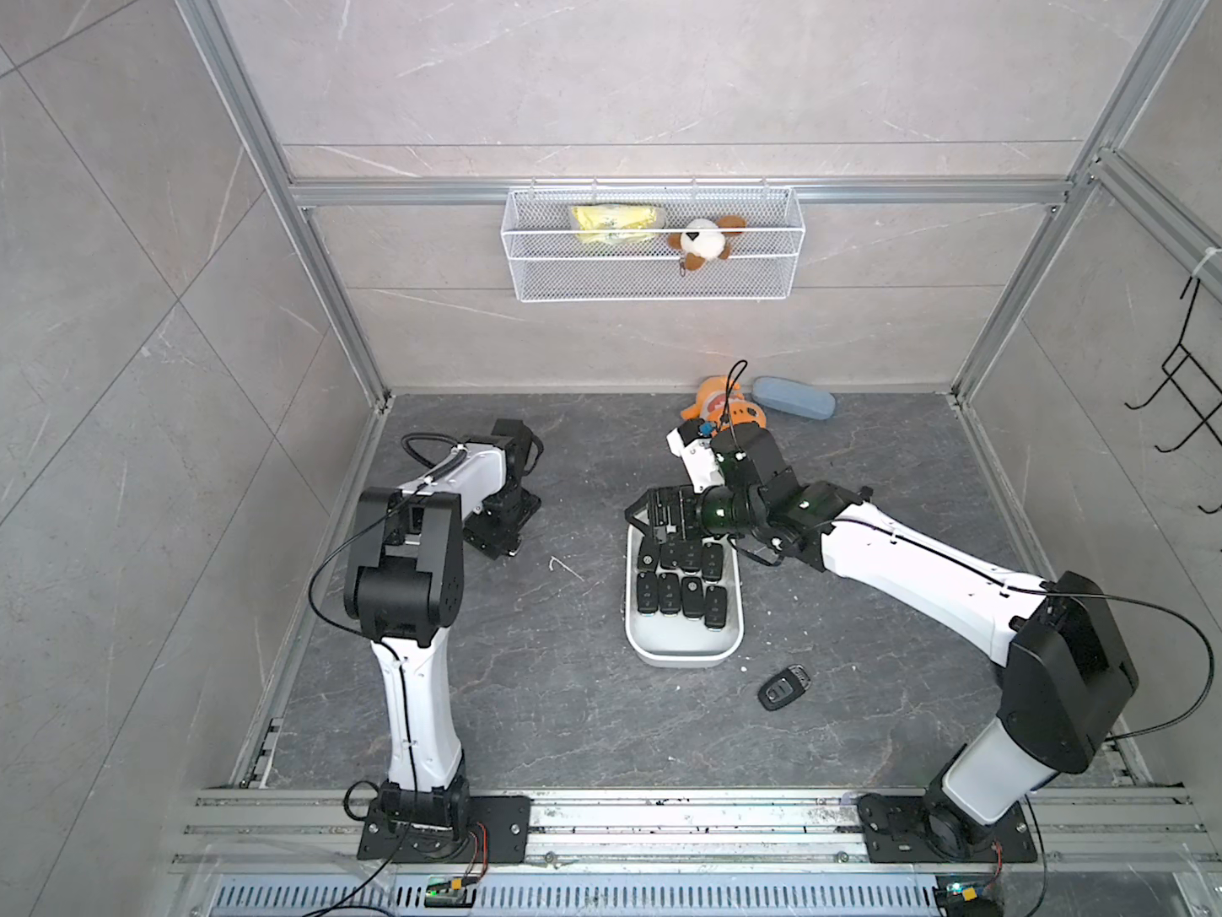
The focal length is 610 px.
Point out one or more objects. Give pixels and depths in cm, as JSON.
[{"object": "black silver car key", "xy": [778, 690], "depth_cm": 84.6}, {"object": "aluminium mounting rail", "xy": [1079, 827], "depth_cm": 76.2}, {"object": "blue glasses case", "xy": [794, 397], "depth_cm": 117.9}]
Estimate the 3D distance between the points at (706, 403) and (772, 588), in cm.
34.9
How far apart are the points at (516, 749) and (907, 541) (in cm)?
57.6
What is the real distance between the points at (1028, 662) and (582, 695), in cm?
58.3
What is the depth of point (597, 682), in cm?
86.7
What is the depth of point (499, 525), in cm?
91.1
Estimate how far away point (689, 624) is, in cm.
91.5
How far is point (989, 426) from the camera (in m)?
1.226
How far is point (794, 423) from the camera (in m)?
1.182
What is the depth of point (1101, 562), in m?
0.936
